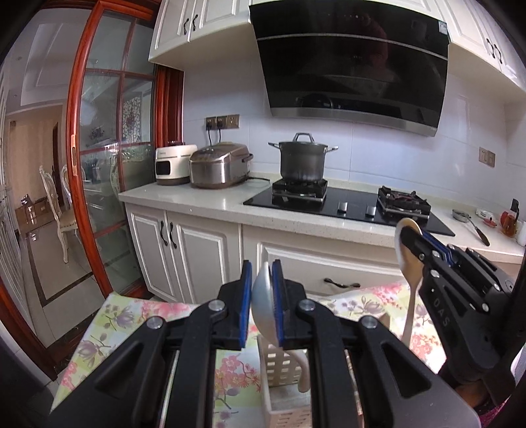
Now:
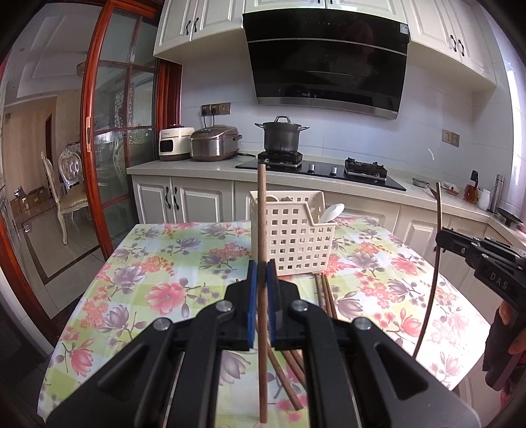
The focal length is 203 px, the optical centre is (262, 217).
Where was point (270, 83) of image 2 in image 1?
[285, 91]
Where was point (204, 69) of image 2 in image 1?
[208, 76]
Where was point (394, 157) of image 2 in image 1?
[429, 182]
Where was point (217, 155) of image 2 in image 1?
[222, 182]
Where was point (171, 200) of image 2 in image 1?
[167, 236]
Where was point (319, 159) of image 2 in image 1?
[346, 185]
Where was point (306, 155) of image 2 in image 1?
[331, 180]
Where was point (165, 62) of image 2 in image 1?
[164, 68]
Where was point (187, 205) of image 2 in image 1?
[185, 246]
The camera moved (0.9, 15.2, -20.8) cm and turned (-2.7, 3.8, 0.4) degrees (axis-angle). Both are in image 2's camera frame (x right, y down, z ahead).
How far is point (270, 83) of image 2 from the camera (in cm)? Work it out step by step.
Match in image 1: (285, 91)
Lens distortion: too large to triangulate
Depth by eye ≈ 104.8 cm
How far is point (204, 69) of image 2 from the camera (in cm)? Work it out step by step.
Match in image 1: (208, 76)
Lens distortion: too large to triangulate
Depth by eye ≈ 126.4 cm
